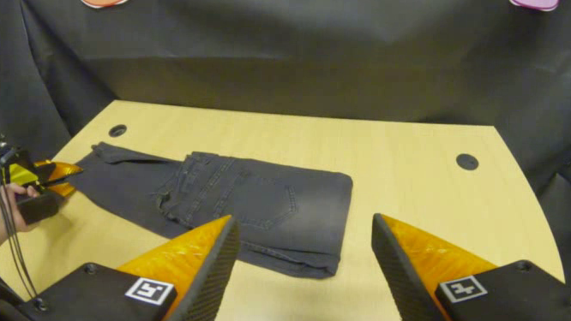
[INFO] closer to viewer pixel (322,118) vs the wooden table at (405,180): The wooden table at (405,180).
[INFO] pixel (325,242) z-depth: 40.2 centimeters.
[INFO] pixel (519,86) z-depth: 46.6 centimeters.
